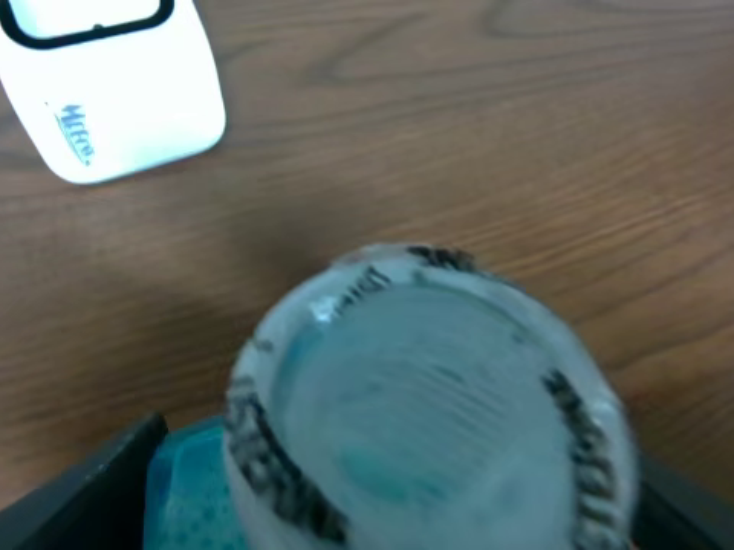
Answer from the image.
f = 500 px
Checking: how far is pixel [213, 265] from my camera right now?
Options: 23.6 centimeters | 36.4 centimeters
23.6 centimeters
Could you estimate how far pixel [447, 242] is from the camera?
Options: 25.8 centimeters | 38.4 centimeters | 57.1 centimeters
25.8 centimeters
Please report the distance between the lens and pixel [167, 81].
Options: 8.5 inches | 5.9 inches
8.5 inches
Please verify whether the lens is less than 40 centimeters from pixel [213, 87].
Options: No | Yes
Yes
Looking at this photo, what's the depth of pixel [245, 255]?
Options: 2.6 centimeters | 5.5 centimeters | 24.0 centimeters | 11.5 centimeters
24.0 centimeters
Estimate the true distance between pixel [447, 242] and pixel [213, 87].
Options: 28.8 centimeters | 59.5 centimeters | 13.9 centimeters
13.9 centimeters
